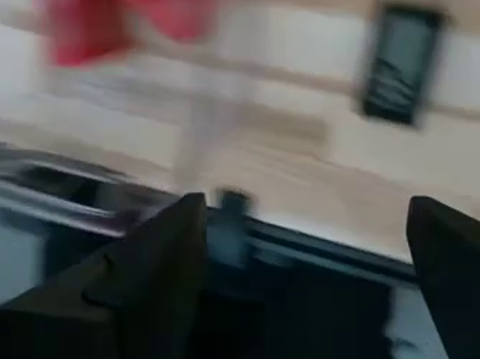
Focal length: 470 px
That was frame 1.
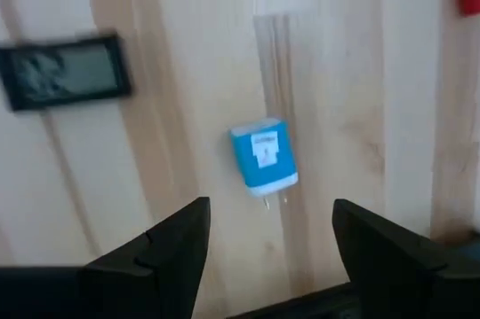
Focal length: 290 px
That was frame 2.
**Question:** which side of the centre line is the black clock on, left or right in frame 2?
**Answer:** Left.

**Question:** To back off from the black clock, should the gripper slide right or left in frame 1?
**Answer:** Left.

